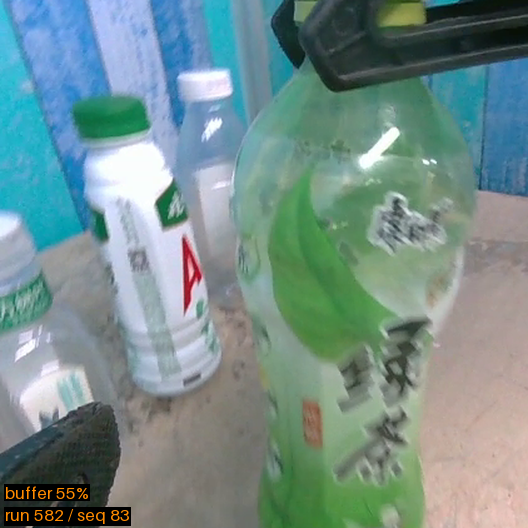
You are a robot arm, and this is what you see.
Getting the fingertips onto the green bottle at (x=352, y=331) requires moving 0 inches right, 0 inches up and 1 inch forward.
